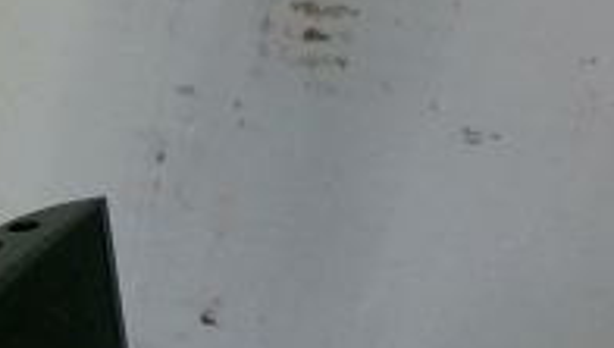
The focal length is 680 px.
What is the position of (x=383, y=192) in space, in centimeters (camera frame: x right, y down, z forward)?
(3.4, 0.8, 29.9)

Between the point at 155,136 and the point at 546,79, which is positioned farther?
the point at 155,136

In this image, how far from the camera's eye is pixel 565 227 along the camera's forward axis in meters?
0.290

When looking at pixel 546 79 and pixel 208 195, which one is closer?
pixel 546 79

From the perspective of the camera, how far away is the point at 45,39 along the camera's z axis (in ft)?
1.025

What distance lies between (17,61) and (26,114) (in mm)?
23

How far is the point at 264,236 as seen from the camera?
12.13 inches

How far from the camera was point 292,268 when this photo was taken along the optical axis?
30.8cm

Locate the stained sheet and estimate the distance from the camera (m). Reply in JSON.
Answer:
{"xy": [534, 221], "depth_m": 0.292}

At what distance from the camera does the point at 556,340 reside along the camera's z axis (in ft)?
0.968

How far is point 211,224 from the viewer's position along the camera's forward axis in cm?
31.1

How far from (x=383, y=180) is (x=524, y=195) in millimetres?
63

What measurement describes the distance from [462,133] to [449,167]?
0.052 feet

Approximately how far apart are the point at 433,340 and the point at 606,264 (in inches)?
3.32

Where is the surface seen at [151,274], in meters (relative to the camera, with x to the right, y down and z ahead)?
(-0.069, 0.046, 0.316)

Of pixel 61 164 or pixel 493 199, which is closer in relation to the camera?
pixel 493 199

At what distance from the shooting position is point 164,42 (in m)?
0.306

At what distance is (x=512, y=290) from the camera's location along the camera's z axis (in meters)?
0.296
